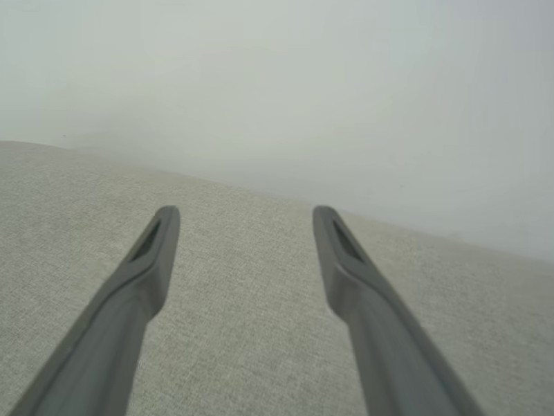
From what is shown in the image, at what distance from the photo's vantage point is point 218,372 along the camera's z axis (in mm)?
194

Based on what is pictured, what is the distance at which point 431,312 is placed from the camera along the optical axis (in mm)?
246

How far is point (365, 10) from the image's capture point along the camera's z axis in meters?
0.397

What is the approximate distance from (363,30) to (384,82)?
0.068m

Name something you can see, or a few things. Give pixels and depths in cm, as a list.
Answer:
- plain pale wall (285, 54): 45.0 cm

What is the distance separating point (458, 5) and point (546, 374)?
0.354 meters

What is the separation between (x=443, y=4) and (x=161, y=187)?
37.2 cm

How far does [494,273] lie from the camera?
0.977 feet

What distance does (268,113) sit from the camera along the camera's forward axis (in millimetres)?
499

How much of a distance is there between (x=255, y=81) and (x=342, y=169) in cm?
18.0

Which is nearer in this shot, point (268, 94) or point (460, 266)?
point (460, 266)

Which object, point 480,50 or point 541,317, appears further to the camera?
point 480,50

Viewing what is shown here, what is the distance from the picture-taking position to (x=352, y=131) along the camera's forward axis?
1.547ft

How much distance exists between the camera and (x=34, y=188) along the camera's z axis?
1.169 feet

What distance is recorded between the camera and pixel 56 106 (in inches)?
25.55

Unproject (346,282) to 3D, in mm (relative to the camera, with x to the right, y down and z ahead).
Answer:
(16, 17, 83)

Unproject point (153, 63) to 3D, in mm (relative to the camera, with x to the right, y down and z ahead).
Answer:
(-201, -237, 524)

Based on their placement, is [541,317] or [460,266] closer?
[541,317]
